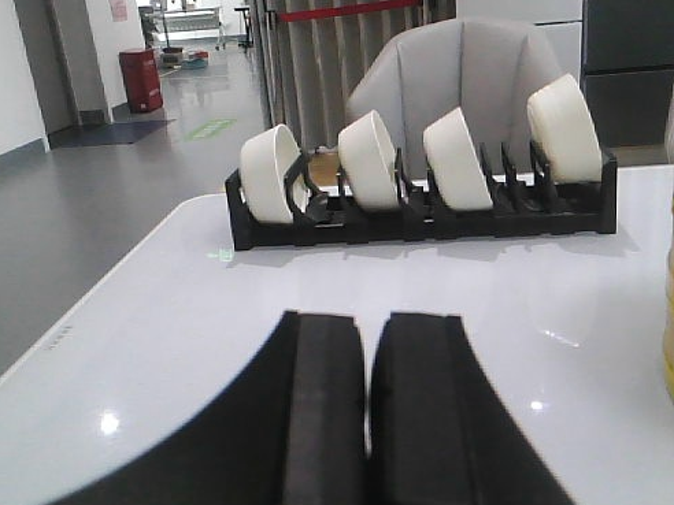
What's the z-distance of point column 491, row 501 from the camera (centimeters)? 7.4 cm
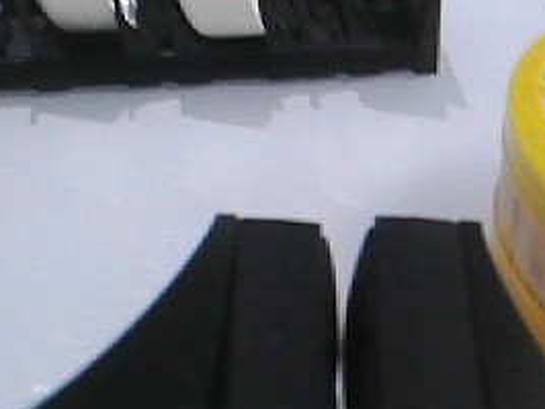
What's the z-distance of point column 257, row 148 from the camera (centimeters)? 63.8 cm
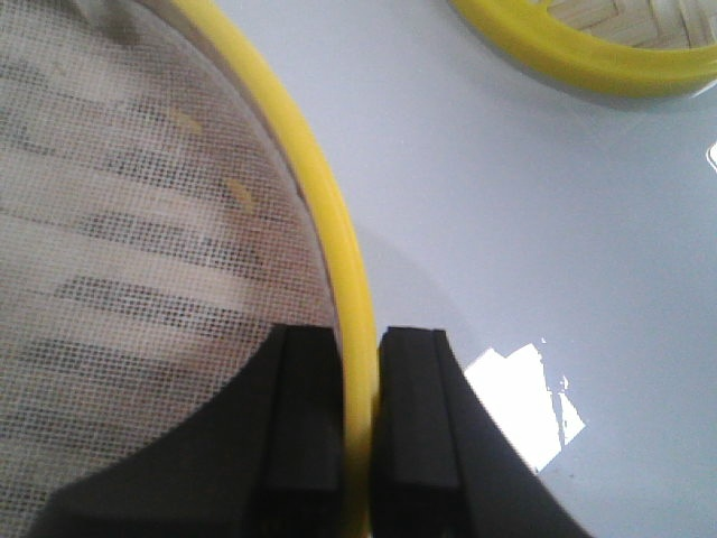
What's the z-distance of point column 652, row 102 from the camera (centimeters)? 27.3 cm
